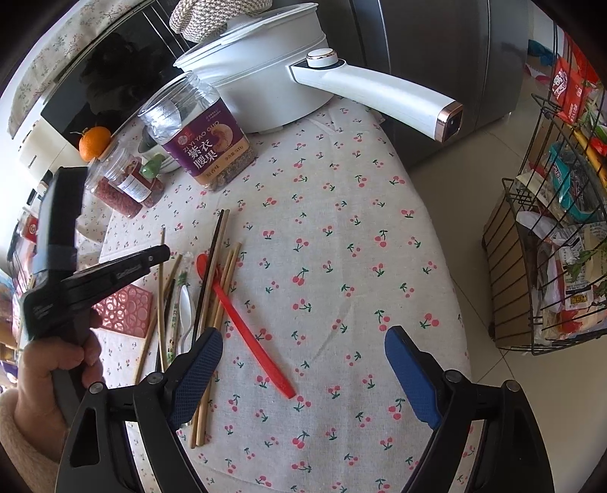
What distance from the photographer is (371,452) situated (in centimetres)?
14.2

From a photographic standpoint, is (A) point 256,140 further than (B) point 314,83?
Yes

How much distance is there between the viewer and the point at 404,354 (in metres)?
0.090

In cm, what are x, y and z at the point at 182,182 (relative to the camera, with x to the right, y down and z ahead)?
(-21.3, -14.7, 34.7)

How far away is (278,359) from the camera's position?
0.655ft

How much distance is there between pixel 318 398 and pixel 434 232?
7.38 inches

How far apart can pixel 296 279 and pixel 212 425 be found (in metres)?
0.181

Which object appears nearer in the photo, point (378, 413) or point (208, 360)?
point (208, 360)

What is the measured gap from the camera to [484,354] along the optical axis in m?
0.376

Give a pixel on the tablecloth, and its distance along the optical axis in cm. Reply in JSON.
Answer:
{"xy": [342, 228], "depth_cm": 23.0}

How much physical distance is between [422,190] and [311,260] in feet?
1.583

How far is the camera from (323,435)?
16.0 centimetres

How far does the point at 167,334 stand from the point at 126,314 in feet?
0.205

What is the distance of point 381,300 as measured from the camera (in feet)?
0.630

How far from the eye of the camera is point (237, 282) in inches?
9.56

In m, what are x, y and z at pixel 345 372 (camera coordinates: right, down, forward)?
(0.033, 0.088, 0.179)

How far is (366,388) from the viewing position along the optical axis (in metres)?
0.168

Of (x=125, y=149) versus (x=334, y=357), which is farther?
(x=125, y=149)
